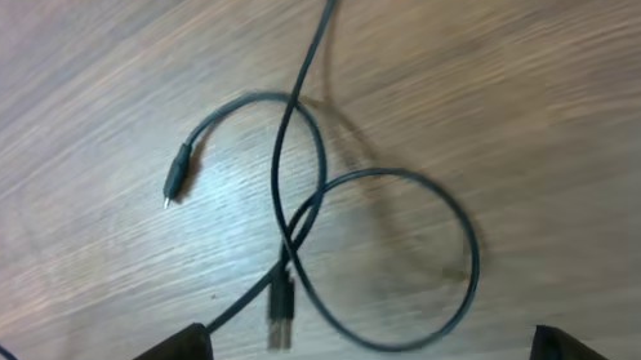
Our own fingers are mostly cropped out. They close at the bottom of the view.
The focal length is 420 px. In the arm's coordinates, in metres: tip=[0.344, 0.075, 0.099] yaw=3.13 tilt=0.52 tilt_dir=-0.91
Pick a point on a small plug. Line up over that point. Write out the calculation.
Small plug: at (280, 327)
Where the gripper would land: (456, 260)
Gap right in the picture ≈ -0.098 m
Gap up in the picture ≈ -0.045 m
Picture right, in the arm's axes = (cos(yaw), sin(yaw)) = (cos(3.13), sin(3.13)) = (-1.000, 0.012)
Picture up, in the arm's axes = (-sin(yaw), cos(yaw)) = (-0.012, -1.000)
Move = gap right * picture right + gap up * picture up = -0.098 * (-1.000, 0.012) + (-0.045) * (-0.012, -1.000) = (0.099, 0.044) m
Target = tip + move = (0.344, 0.075) + (0.099, 0.044) = (0.443, 0.119) m
Length of the move = sqrt(0.099^2 + 0.044^2) = 0.108 m
Lined up before the move (within 0.02 m)? 0.108 >= 0.02, so no
